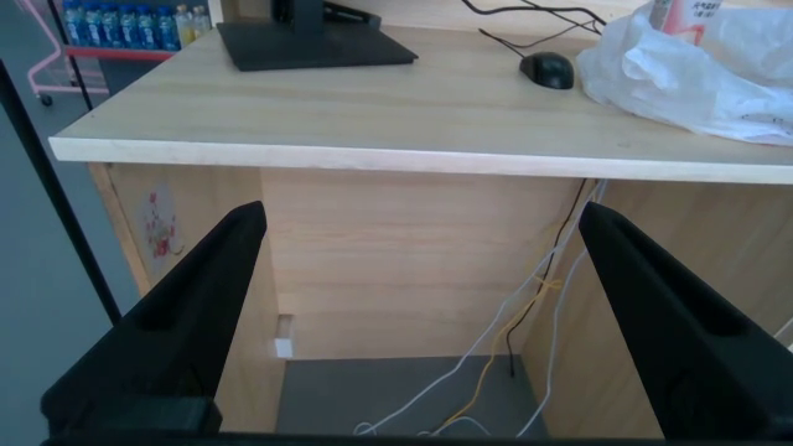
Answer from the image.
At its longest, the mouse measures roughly 6.6 cm.
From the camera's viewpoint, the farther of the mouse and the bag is the mouse.
